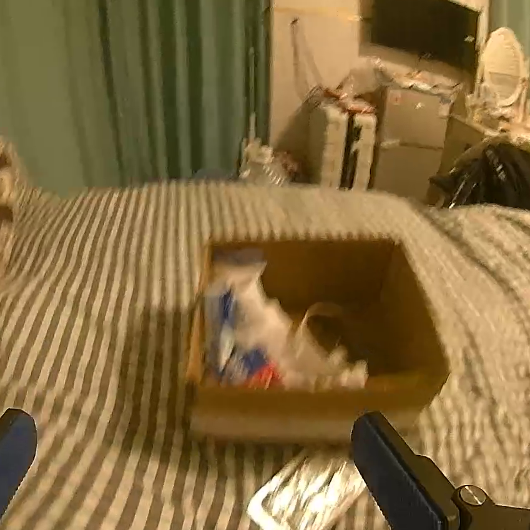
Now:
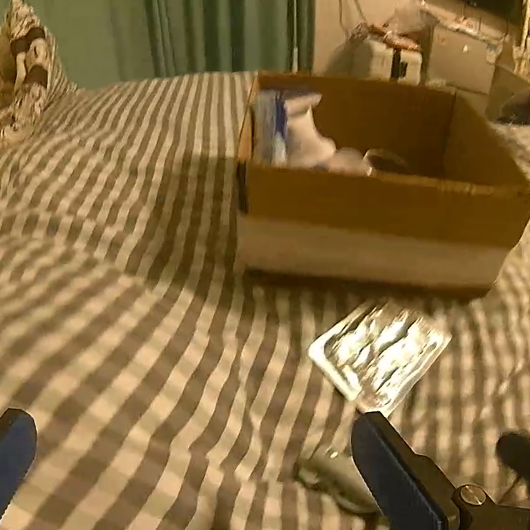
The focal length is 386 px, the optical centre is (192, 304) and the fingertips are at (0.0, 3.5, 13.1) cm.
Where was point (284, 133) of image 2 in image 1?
[230, 316]
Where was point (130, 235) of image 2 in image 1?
[103, 408]
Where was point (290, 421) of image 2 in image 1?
out of view
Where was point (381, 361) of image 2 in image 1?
[306, 511]
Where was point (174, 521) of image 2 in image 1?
out of view
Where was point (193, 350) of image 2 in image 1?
[160, 526]
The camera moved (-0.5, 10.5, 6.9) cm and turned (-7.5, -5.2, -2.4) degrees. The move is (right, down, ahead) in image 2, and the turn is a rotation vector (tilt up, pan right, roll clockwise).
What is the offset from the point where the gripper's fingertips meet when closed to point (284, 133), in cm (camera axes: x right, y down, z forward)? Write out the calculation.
Match in image 1: (230, 316)
Lens distortion: too large to triangulate
Depth by eye ≈ 27.4 cm
Right of the camera ≈ 7.2 cm
Down from the camera ≈ -13.4 cm
From the fingertips = (right, down, depth) - fingertips = (7.2, -13.4, 27.4) - (0.0, 3.5, 13.1) = (7.2, -16.9, 14.3) cm
Is that point where the fingertips would close? no
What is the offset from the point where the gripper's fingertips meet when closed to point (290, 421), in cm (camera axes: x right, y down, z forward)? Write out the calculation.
Match in image 1: out of view, so can't triangulate
Depth by eye ≈ 21.2 cm
Right of the camera ≈ 5.7 cm
Down from the camera ≈ 6.8 cm
From the fingertips = (right, down, depth) - fingertips = (5.7, 6.8, 21.2) - (0.0, 3.5, 13.1) = (5.7, 3.3, 8.1) cm
Is that point where the fingertips would close? no
